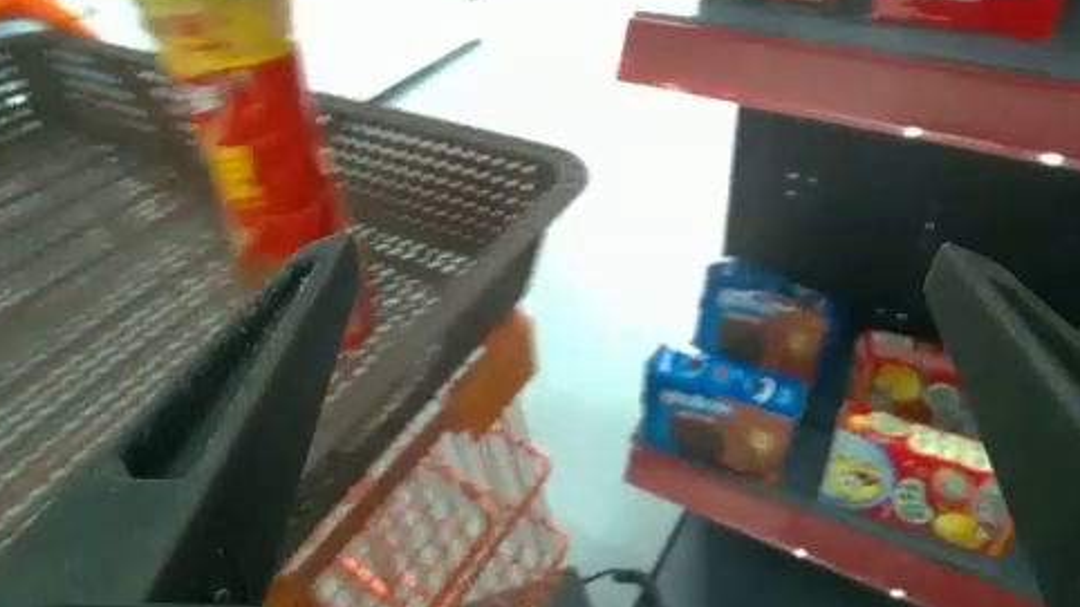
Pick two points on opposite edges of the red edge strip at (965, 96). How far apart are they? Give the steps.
Physical span ≈ 3.9 cm
Edge pixels: (959, 145), (970, 67)
Span in the image = √((970 - 959)² + (145 - 67)²) = 79 px
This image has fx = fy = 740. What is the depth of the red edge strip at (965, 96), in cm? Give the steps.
Depth = focal length × physical span / span in the image = 740 × 3.9 / 79 = 36.5 cm
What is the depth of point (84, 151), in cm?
52.3
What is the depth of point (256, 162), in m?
0.287
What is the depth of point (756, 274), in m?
0.733
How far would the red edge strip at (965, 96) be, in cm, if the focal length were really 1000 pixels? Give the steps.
Depth = focal length × physical span / span in the image = 1000 × 3.9 / 79 = 49.4 cm
